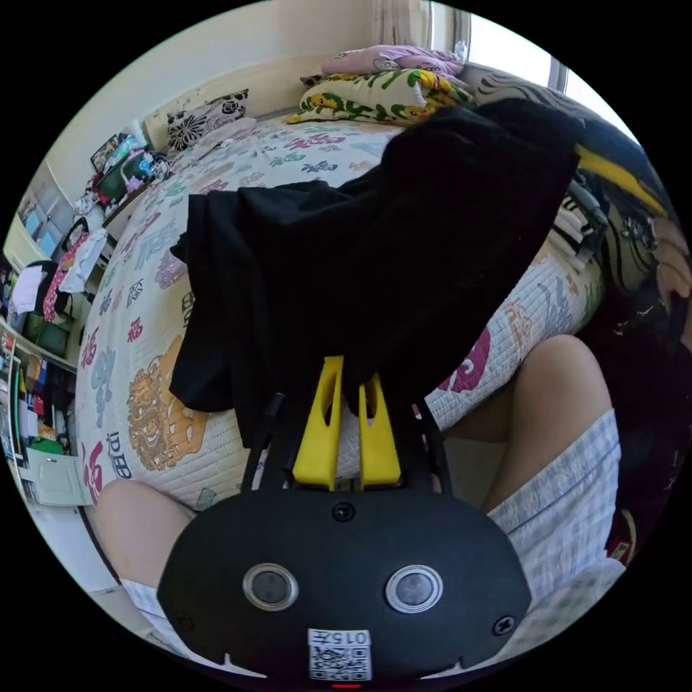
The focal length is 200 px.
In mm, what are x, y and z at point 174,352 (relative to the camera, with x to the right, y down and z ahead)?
(-292, -2, 265)

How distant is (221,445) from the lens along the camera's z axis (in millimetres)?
222

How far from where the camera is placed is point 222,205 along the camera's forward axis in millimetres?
177

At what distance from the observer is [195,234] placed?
174 millimetres

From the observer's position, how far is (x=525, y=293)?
0.28m

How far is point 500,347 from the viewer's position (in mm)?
265

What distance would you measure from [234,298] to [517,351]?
16.81 inches

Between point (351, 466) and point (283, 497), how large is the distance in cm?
19.6

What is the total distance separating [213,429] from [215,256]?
0.22m

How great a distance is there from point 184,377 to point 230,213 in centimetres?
22.5

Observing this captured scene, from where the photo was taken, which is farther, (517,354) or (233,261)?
(517,354)

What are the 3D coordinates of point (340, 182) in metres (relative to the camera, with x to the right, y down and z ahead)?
(-0.018, -0.408, 0.380)

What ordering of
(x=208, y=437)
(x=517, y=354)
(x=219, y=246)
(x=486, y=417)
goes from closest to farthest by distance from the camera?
1. (x=219, y=246)
2. (x=208, y=437)
3. (x=517, y=354)
4. (x=486, y=417)

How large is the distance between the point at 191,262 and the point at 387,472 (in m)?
0.29

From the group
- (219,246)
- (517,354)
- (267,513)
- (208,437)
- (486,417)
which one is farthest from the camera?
(486,417)

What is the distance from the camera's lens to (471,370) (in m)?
0.26

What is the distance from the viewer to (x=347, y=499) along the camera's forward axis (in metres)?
0.05

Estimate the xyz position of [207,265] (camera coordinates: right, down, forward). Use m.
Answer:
(-0.172, -0.107, 0.199)

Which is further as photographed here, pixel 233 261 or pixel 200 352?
pixel 200 352

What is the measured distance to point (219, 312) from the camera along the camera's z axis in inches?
9.24

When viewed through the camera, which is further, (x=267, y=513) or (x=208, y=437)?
(x=208, y=437)

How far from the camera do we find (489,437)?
0.34 m

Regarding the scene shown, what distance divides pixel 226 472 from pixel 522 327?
1.672 feet
